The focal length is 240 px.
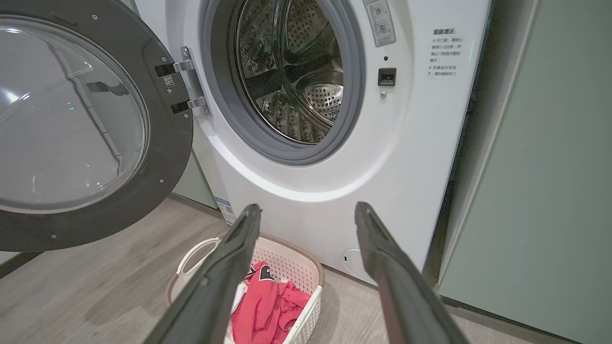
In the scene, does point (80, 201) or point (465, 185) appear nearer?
point (465, 185)

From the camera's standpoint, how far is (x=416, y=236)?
407 millimetres

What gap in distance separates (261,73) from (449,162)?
1.703 feet

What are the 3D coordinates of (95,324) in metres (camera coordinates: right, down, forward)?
(-0.546, 0.396, 0.582)

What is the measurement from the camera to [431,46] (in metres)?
0.25

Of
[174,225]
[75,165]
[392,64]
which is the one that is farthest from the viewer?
[174,225]

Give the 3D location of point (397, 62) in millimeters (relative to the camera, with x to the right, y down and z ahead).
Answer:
(118, -142, 296)

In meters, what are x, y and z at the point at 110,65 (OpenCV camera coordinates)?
(-0.328, -0.183, 0.381)

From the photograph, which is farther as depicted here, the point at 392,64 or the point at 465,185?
the point at 465,185

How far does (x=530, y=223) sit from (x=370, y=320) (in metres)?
0.37

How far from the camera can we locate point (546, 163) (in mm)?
259

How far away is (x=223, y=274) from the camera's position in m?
0.07

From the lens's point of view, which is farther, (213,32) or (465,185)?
(213,32)

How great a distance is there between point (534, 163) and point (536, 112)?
6.4 cm

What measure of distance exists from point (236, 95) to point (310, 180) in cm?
25.9

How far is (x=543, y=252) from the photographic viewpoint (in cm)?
31.4

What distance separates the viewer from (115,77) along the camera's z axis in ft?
1.32

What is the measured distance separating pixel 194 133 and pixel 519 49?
2.052 feet

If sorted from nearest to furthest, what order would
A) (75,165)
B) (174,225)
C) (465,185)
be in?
(465,185)
(75,165)
(174,225)

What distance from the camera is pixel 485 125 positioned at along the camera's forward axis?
0.28m

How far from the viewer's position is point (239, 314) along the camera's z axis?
0.47 metres

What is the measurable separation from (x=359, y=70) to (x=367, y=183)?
0.18 metres

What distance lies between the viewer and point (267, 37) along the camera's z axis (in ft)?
2.12
